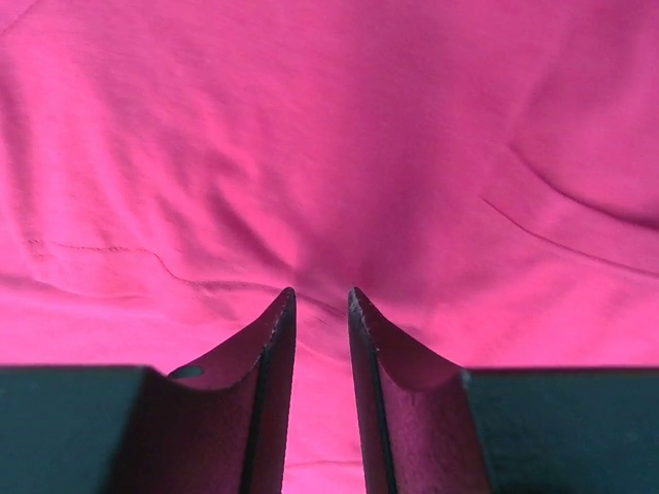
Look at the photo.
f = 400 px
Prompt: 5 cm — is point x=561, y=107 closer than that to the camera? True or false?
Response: False.

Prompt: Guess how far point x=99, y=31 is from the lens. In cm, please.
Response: 11.9 cm.

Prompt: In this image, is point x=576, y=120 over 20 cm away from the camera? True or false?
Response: False.

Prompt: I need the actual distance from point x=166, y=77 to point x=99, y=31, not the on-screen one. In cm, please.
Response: 2.3 cm.

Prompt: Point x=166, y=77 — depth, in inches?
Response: 4.9 in.

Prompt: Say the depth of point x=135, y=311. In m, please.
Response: 0.175 m.

